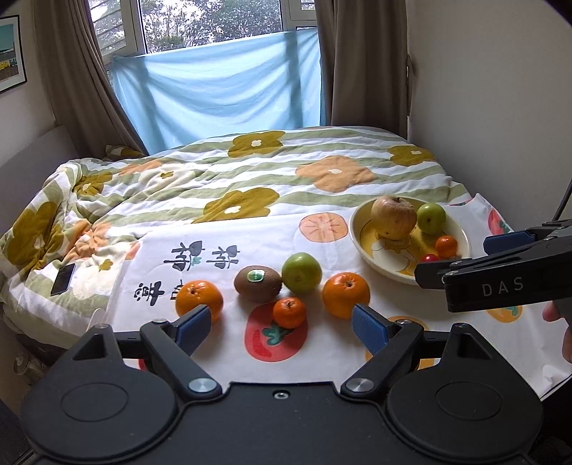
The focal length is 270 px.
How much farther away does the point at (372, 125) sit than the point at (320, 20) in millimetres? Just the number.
414
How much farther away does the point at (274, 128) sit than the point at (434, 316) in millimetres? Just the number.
1298
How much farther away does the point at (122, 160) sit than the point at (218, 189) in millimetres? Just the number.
331
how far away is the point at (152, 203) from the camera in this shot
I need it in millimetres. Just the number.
957
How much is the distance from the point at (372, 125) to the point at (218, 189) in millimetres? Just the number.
1080
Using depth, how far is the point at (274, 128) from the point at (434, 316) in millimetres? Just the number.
1577
